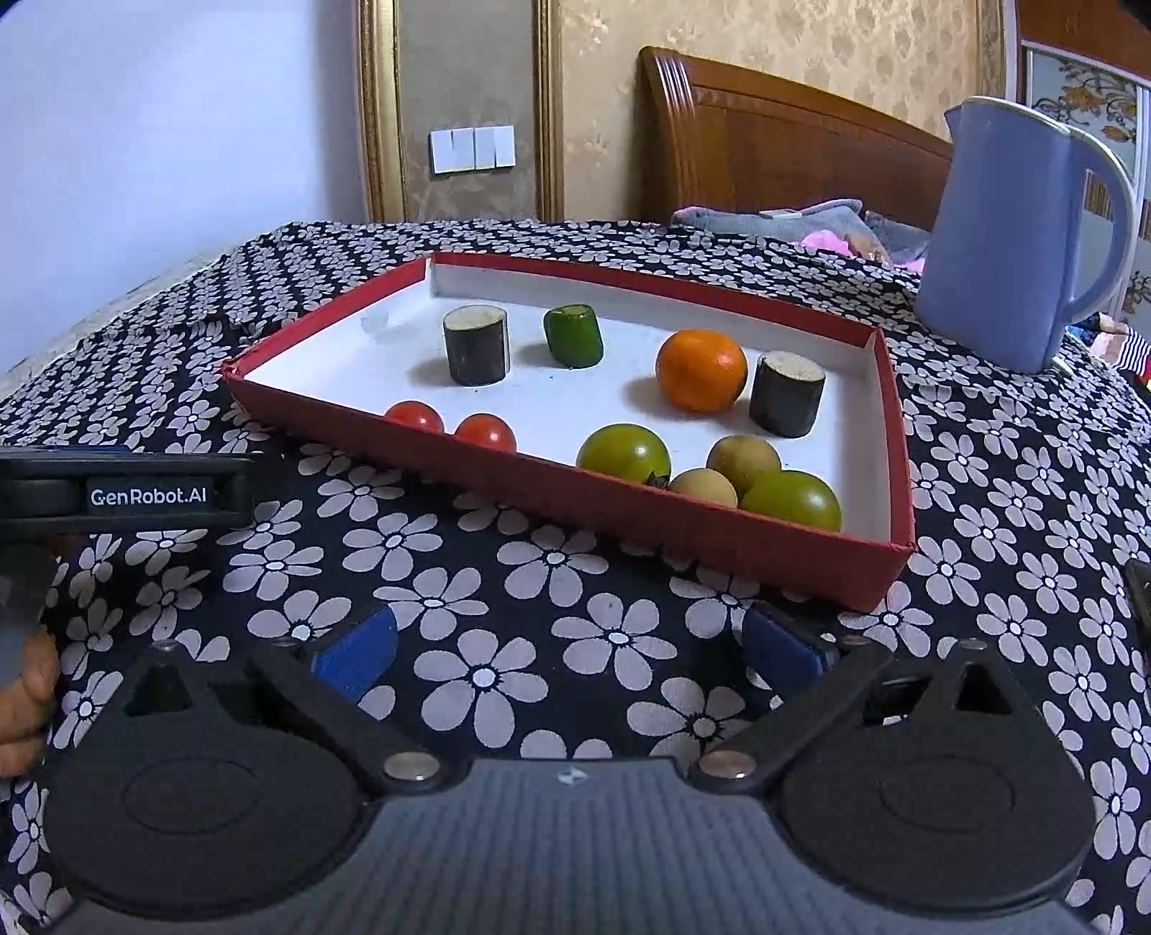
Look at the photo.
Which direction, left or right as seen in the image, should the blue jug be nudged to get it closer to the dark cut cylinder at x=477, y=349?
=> left
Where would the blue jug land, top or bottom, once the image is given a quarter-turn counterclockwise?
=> top
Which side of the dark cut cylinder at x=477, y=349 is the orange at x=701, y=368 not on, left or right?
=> left
